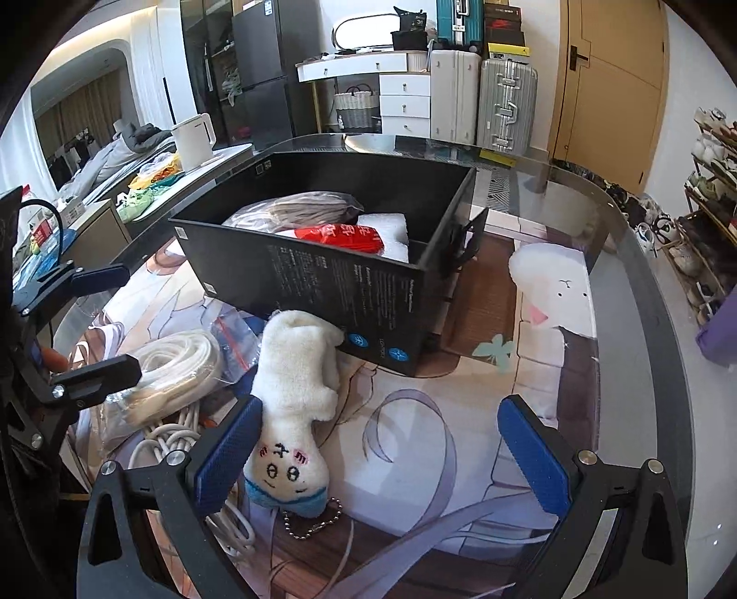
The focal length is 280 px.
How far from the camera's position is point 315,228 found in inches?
5.01

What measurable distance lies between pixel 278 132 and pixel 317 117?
0.339 meters

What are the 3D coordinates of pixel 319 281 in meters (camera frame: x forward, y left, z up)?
(0.120, 0.028, 0.017)

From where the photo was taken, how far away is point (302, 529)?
0.322 ft

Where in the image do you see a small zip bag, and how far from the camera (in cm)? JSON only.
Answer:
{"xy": [235, 336], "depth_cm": 17.0}

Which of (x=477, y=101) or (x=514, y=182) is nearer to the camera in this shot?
(x=514, y=182)

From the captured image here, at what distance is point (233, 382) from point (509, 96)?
1852mm

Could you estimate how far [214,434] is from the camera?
7.6cm

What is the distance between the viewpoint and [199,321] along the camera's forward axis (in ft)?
0.591

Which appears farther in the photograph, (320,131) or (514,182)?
(320,131)

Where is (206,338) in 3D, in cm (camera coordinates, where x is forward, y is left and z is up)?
(15.1, 10.9, -1.1)

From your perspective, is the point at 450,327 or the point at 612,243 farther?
the point at 612,243

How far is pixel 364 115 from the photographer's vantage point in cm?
163.0

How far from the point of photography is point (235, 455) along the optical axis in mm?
78

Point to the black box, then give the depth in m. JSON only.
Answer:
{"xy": [322, 276], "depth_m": 0.117}

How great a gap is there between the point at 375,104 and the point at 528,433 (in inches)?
84.44

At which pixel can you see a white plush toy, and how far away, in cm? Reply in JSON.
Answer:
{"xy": [295, 382], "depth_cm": 11.1}

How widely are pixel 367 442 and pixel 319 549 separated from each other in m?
0.059

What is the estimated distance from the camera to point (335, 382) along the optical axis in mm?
136

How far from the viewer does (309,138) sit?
1.752 feet
